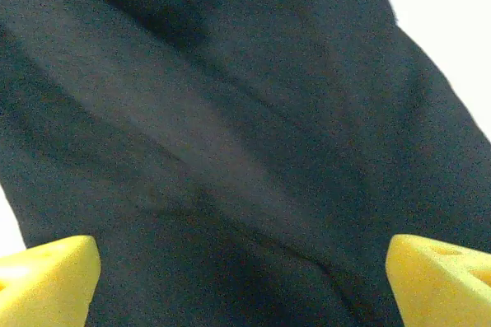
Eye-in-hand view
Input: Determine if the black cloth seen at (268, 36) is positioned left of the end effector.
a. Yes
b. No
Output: b.
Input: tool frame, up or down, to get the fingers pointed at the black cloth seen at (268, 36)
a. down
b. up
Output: b.
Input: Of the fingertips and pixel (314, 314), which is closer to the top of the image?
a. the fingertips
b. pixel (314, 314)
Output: a.
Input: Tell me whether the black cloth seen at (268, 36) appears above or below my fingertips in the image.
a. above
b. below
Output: a.
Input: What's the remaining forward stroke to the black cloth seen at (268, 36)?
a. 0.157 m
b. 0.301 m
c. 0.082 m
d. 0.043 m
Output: a.
